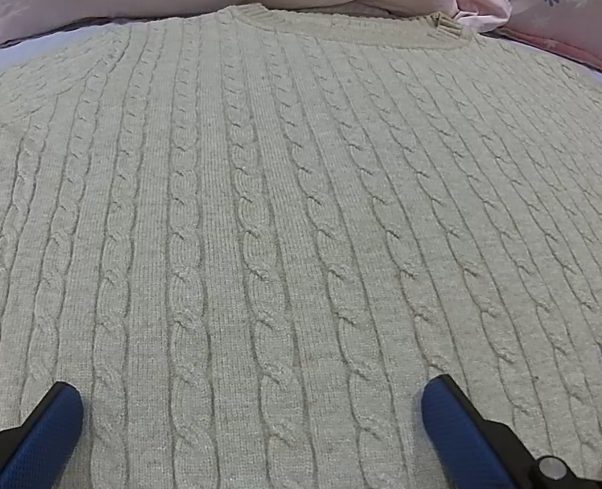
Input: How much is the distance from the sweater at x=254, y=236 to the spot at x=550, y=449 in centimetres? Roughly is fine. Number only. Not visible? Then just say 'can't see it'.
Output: 13
